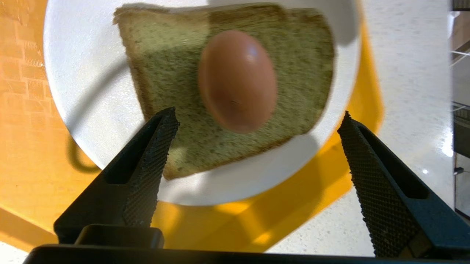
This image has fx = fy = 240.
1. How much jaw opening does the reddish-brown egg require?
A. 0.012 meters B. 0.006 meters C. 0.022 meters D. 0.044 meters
D.
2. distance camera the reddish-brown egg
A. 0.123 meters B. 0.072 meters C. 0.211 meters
A.
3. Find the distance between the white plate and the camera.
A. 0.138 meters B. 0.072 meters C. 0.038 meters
A.
